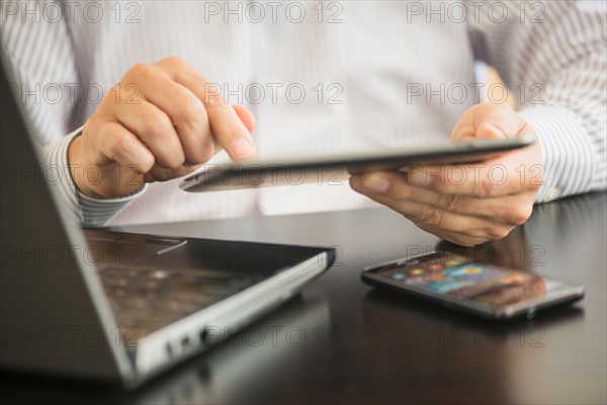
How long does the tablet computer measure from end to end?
19.4 centimetres.

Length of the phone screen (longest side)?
11.8 centimetres.

